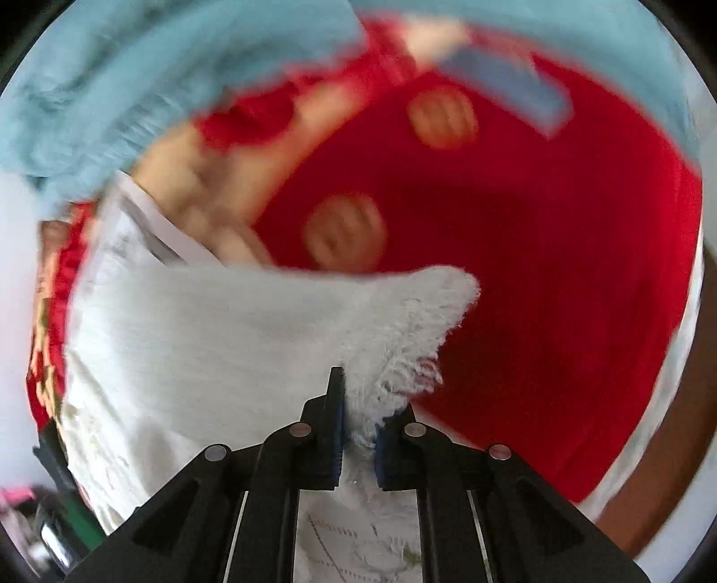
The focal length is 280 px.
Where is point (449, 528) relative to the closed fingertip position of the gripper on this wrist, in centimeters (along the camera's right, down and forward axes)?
(1.8, 1.3, -8.7)

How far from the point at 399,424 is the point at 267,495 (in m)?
0.05

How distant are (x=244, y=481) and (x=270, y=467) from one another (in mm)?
13

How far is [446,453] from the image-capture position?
0.217 feet

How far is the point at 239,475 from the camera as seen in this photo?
0.208ft

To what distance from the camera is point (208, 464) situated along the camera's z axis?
6.0 centimetres

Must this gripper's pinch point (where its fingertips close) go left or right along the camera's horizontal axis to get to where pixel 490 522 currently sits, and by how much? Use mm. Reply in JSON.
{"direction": "right", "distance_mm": 32}

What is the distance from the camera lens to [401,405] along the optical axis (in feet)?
0.29

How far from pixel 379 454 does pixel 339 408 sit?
0.02 m

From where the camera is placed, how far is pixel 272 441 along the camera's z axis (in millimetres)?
71

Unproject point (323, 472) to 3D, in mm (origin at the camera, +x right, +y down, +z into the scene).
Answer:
(-11, 48, 66)

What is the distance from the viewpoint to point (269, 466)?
6.2cm

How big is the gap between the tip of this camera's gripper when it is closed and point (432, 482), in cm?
7.5

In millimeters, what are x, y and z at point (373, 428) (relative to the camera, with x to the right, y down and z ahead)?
(4, 42, 85)

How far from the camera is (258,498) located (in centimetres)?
5.0

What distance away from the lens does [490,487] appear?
5.7 centimetres

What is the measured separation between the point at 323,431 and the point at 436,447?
3.5 cm

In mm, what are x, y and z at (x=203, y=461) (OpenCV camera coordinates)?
(-46, 46, 60)

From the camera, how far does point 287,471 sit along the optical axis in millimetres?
60
